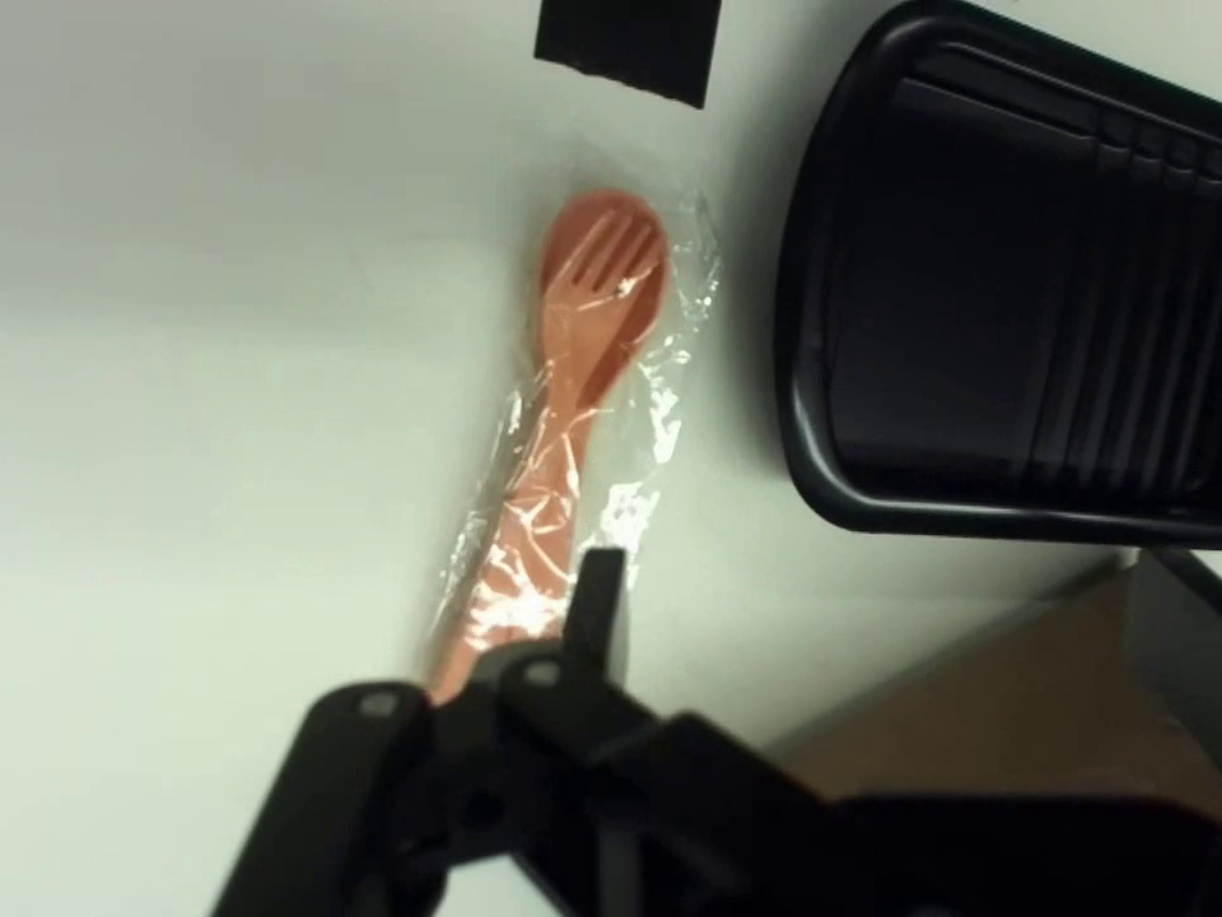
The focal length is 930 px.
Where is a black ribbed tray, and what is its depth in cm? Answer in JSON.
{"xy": [1067, 278], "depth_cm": 33.1}
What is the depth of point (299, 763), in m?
0.099
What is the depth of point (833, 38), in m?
0.279
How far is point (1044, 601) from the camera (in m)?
0.365
